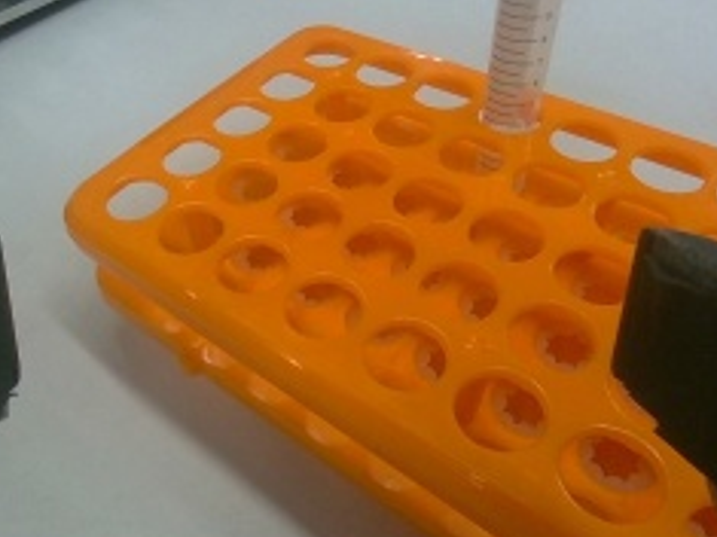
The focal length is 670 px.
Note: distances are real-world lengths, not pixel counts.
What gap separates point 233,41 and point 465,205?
205 millimetres

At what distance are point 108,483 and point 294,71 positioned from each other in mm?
143

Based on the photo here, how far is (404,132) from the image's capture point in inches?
8.01

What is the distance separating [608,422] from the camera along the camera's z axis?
137 millimetres

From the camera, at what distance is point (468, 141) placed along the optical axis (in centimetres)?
19.7

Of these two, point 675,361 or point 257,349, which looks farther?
point 257,349

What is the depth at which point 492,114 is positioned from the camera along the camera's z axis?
0.652 ft

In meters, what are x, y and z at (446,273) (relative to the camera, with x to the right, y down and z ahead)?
(0.021, 0.001, 0.165)

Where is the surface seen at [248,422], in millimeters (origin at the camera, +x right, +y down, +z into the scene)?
(-32, 45, 189)

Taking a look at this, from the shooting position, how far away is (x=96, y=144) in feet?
0.91

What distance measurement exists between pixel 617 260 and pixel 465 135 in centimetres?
5.7

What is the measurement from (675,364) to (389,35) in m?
0.28

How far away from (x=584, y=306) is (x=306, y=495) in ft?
0.28

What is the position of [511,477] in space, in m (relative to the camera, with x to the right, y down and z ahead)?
(0.028, 0.039, 0.129)

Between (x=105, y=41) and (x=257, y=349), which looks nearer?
(x=257, y=349)

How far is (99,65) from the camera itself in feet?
1.05

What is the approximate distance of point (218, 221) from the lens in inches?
6.92

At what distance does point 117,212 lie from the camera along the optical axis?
19.5cm

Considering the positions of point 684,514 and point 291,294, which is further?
point 291,294

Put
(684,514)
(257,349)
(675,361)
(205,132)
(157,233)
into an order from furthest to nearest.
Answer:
1. (205,132)
2. (157,233)
3. (257,349)
4. (684,514)
5. (675,361)

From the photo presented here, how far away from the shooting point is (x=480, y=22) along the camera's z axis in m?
0.34

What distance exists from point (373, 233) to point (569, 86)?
0.541 ft

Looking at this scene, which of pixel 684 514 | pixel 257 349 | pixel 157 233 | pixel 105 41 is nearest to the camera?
pixel 684 514
